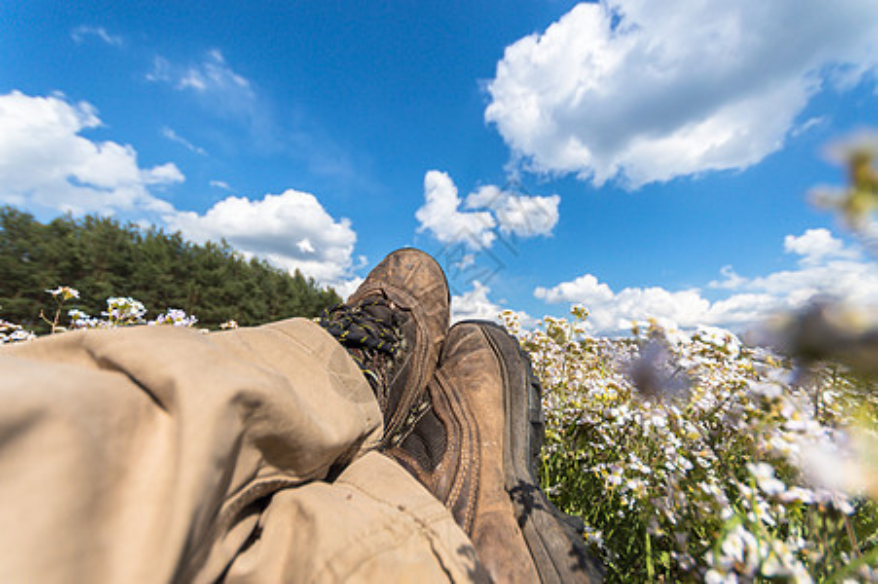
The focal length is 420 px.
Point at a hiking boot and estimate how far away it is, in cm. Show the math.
Position in the image: (396, 333)
Opposite edges: (388, 444), (400, 250)
Size in pixels = sqrt((400 - 388)^2 + (444 - 250)^2) = 194 px
Real size ≈ 21.0 cm
Depth = focal length * real size / size in pixels = 420 * 21.0 / 194 = 45.5 cm
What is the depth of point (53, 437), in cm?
18.0
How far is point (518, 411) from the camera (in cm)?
42.2
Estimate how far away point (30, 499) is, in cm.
17.3
